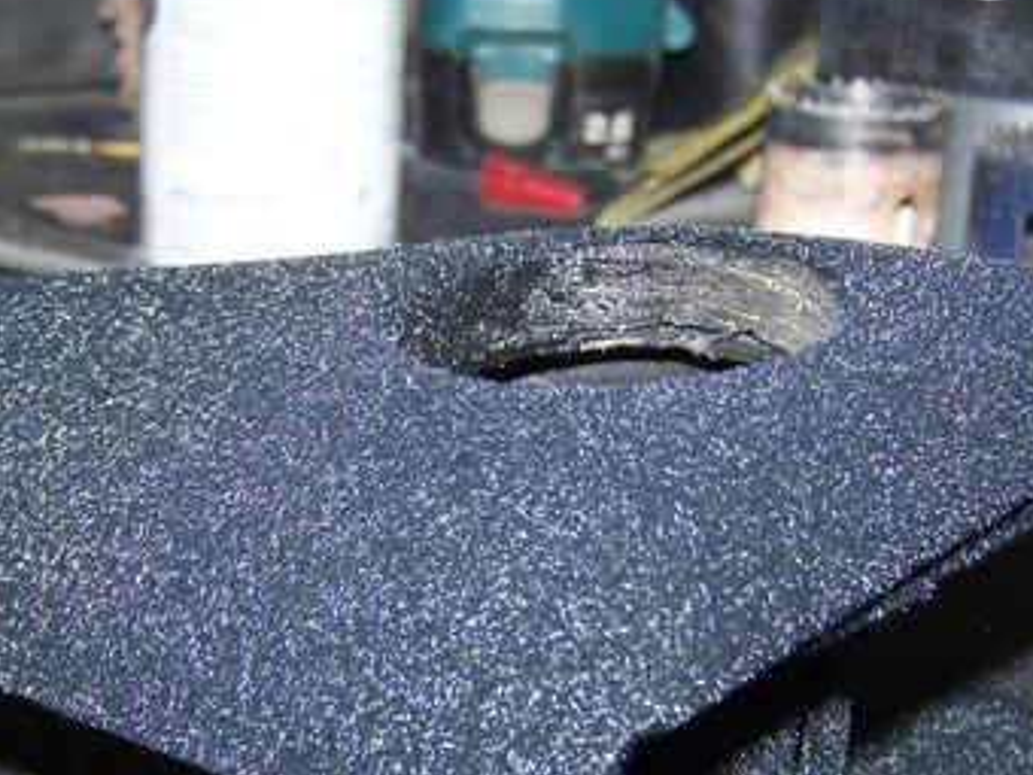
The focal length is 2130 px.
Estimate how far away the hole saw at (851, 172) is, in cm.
62.6
